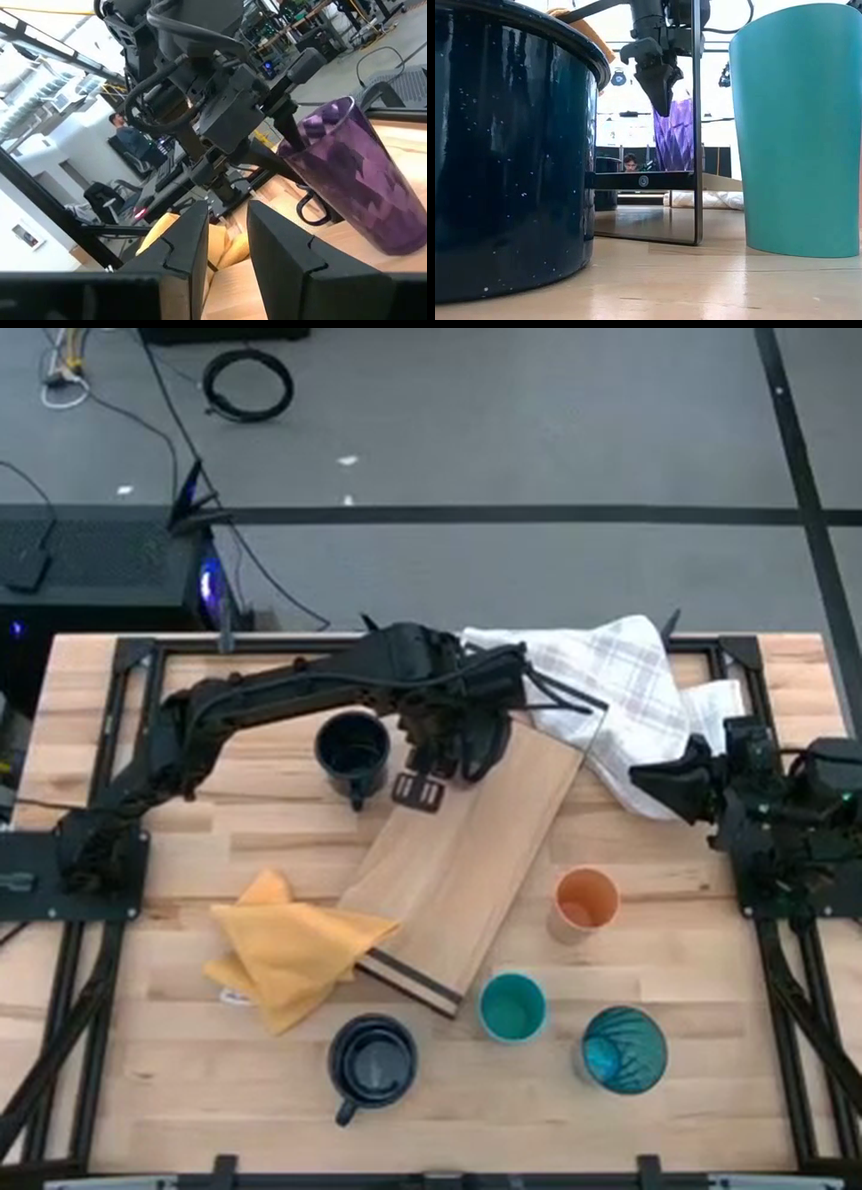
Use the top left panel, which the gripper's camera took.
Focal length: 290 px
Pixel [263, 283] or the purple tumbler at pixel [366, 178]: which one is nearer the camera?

Pixel [263, 283]

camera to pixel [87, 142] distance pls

About 485.4 cm

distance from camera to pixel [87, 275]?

About 3.4 cm

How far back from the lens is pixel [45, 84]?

About 440.1 cm

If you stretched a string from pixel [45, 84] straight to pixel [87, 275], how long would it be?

About 524.0 cm

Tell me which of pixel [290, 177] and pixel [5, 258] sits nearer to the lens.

Pixel [290, 177]

